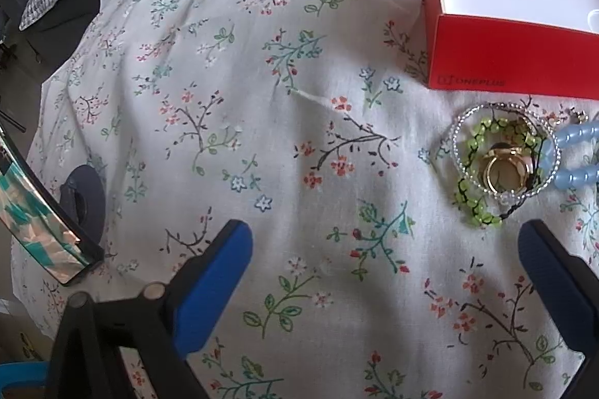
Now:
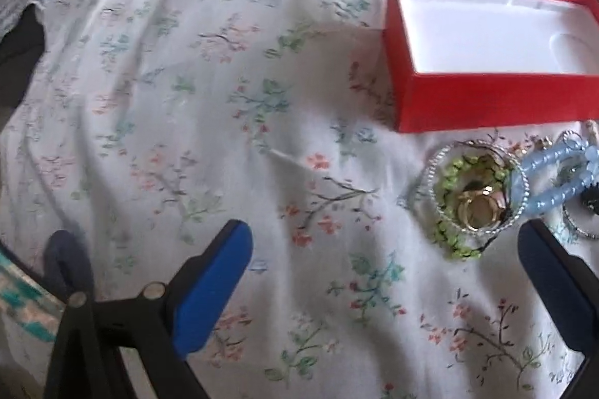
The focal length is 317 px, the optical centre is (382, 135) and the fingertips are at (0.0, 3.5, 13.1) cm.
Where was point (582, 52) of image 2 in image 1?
out of view
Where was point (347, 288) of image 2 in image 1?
[349, 235]
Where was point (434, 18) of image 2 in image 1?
out of view
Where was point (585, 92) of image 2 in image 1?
out of view
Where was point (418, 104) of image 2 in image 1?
[445, 51]
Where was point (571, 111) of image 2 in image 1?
out of view
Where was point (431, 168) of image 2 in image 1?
[458, 124]
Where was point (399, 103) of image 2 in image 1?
[430, 56]
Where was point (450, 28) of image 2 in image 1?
out of view
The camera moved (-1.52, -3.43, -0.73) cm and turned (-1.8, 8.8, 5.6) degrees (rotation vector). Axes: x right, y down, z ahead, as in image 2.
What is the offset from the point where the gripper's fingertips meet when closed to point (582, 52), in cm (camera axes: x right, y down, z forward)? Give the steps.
Match in image 1: out of view, so can't triangulate
Depth ≈ 20.1 cm
Right of the camera ≈ 15.3 cm
Down from the camera ≈ -6.4 cm
From the fingertips = (right, down, depth) − fingertips = (15.3, -6.4, 20.1) − (0.0, 3.5, 13.1) = (15.3, -9.9, 7.0) cm
Would the fingertips close on that exact spot? no
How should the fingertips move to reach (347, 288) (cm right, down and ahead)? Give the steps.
Match in image 1: (349, 235)
Lens distortion: too large to triangulate
Depth ≈ 15.3 cm
Right of the camera ≈ -1.9 cm
Down from the camera ≈ 8.1 cm
From the fingertips = (right, down, depth) − fingertips = (-1.9, 8.1, 15.3) − (0.0, 3.5, 13.1) = (-1.9, 4.6, 2.2) cm
Would the fingertips close on that exact spot? no
